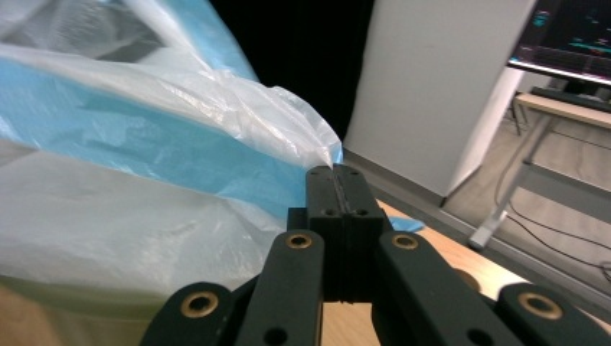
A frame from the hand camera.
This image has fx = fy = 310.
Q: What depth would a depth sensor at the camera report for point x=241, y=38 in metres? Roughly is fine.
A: About 1.5 meters.
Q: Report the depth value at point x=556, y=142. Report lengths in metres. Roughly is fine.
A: About 3.4 meters.
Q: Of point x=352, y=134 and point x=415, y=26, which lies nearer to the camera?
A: Point x=415, y=26.
